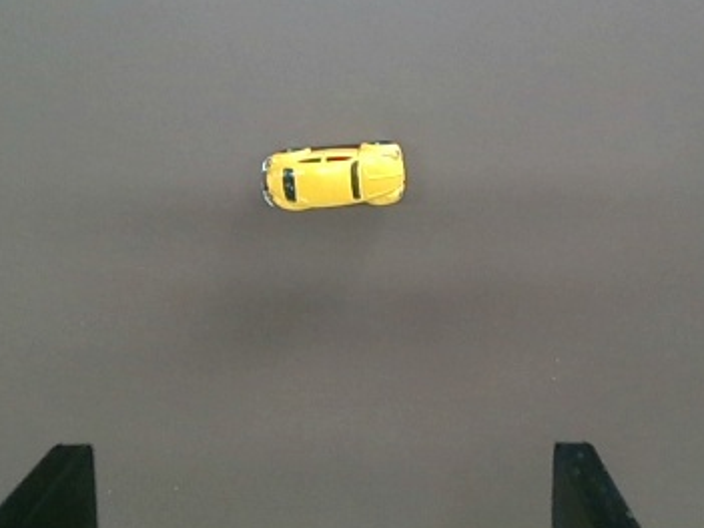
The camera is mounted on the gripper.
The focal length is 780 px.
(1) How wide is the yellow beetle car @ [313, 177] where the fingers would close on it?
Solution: 4.4 cm.
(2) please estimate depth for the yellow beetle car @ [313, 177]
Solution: 58.2 cm.
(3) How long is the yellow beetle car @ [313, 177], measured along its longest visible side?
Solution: 10.8 cm.
